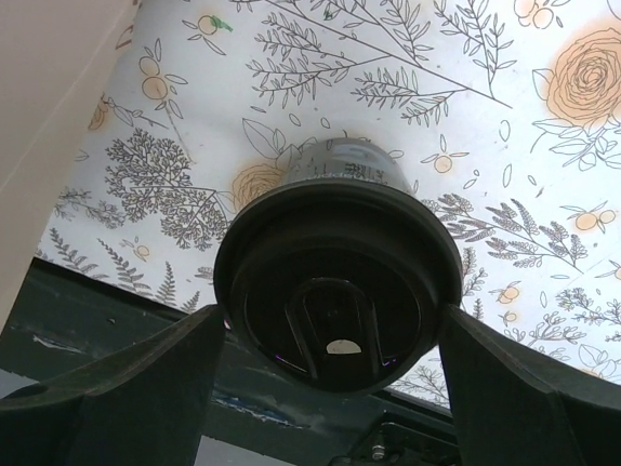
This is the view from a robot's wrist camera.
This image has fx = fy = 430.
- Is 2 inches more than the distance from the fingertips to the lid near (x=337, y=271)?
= Yes.
